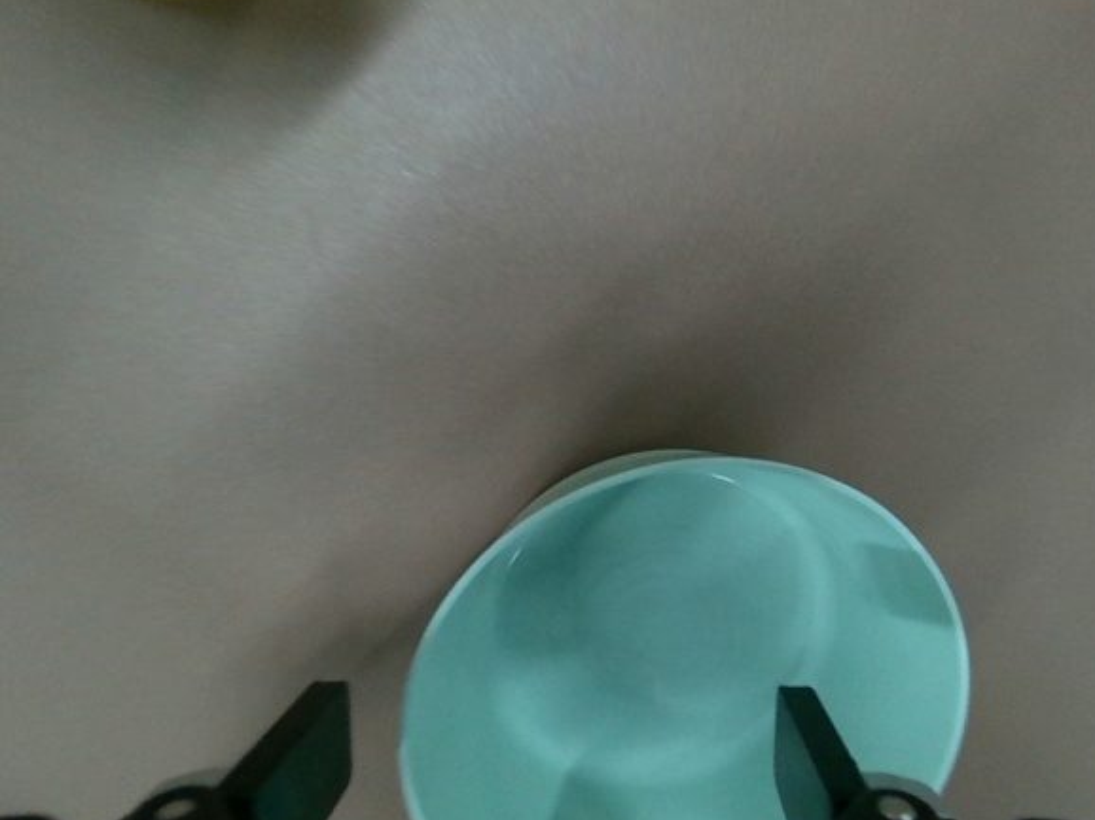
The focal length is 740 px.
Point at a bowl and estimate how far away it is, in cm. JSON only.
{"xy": [684, 623], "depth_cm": 19.4}
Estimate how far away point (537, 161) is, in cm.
16.2
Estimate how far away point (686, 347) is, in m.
0.18
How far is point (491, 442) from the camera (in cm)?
17.7
